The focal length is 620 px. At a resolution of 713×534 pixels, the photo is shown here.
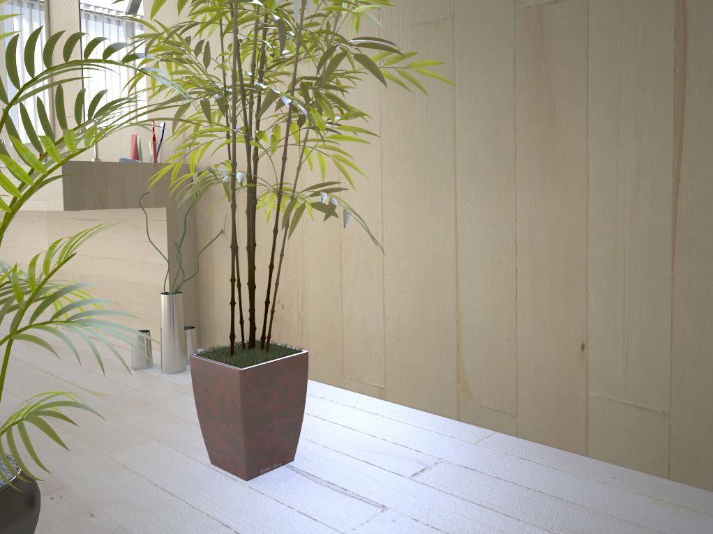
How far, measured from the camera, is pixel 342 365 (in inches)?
80.7

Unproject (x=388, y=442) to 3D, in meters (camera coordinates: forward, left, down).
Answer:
(1.61, -0.08, 0.45)

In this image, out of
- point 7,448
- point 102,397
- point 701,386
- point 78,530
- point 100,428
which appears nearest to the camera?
point 78,530

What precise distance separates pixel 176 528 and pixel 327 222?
107cm

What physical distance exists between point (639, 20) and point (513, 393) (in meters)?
0.94

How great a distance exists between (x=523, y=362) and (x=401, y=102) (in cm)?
80

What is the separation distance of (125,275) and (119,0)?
1.58 m

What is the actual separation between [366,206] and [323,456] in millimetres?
756

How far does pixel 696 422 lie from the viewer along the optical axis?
1.33m

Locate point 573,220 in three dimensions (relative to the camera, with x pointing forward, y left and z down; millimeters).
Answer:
(1466, -517, -111)

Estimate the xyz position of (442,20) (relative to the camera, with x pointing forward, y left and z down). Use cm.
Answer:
(165, -24, -67)

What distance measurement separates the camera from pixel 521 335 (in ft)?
5.23

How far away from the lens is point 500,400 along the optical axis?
1.66 meters

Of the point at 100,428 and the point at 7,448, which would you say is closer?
the point at 7,448

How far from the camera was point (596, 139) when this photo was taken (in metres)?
1.41

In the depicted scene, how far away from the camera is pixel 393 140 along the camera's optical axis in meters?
1.81

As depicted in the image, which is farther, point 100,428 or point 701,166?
point 100,428

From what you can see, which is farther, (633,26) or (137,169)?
(137,169)

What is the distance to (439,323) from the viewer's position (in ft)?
5.79

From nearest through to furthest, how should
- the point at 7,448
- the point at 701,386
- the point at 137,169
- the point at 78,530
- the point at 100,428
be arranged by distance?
the point at 78,530 → the point at 701,386 → the point at 7,448 → the point at 100,428 → the point at 137,169

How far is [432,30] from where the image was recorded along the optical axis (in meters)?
1.68

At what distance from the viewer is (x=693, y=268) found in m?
1.30

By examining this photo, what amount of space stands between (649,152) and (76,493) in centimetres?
145
